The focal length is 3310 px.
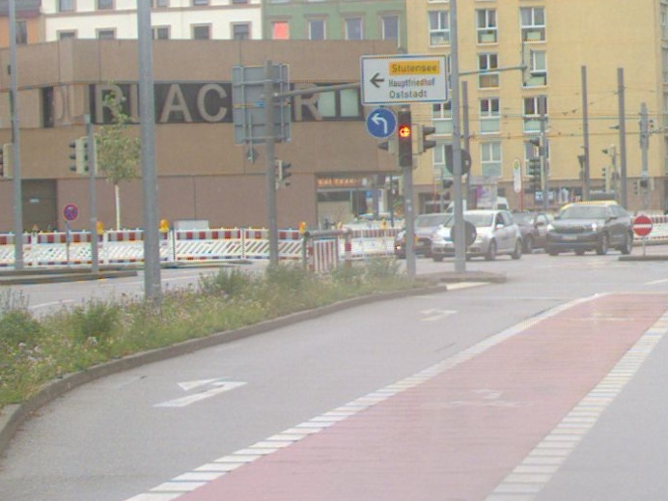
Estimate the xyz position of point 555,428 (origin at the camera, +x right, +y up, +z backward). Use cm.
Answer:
(157, -126, -2350)

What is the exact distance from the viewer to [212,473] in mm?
19592

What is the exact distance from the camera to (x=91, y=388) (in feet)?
93.1

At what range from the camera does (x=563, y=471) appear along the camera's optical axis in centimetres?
1958

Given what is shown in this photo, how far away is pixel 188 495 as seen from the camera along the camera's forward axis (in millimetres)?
18022

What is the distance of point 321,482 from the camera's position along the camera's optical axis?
61.7ft

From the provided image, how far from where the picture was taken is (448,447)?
70.3 feet

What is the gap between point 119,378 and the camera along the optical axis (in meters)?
30.2

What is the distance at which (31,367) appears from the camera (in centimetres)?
2633

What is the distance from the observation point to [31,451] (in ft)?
68.9

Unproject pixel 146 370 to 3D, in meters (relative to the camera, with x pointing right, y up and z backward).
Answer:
(-1.81, -1.15, -32.15)
